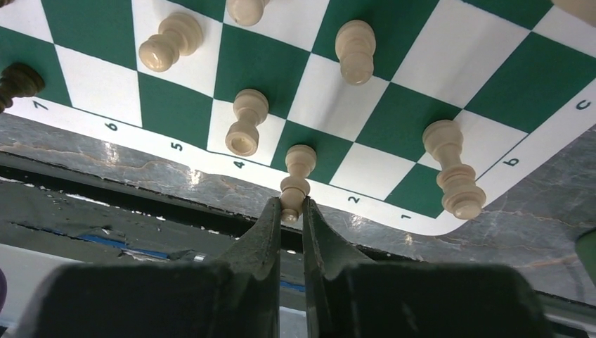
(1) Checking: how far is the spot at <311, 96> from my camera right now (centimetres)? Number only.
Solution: 14.1
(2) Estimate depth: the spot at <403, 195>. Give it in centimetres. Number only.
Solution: 18.3
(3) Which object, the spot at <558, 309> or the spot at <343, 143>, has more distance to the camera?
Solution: spot at <558, 309>
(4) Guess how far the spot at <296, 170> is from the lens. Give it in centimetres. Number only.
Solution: 15.7
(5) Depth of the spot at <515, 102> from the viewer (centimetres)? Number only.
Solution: 13.2
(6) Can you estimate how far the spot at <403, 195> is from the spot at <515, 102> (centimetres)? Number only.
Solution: 7.5
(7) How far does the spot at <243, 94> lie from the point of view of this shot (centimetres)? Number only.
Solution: 14.0
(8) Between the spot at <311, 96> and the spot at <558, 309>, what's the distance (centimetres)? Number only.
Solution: 31.4
